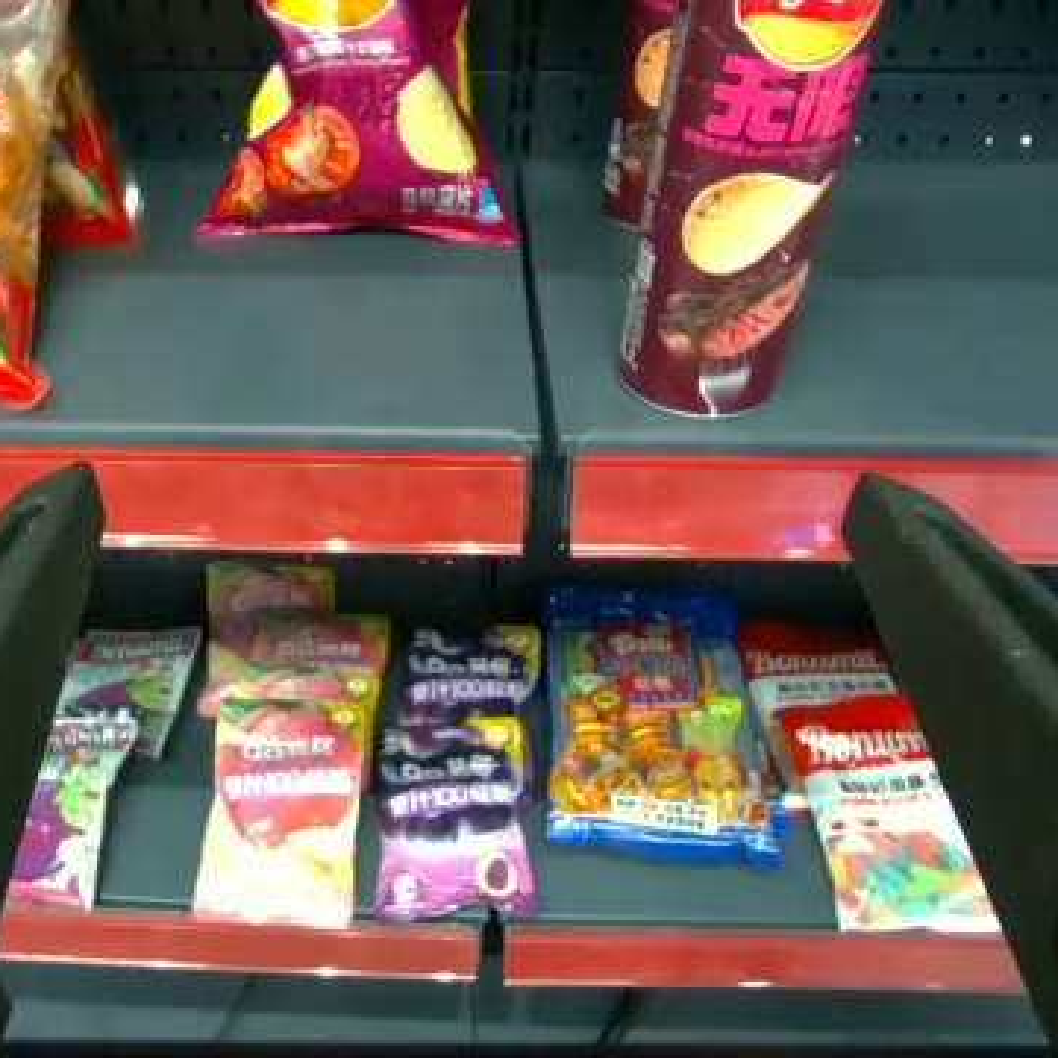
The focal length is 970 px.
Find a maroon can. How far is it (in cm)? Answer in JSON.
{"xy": [747, 192], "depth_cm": 33.2}
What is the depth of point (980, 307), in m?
0.458
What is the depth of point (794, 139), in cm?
32.0
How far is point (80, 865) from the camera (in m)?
0.663
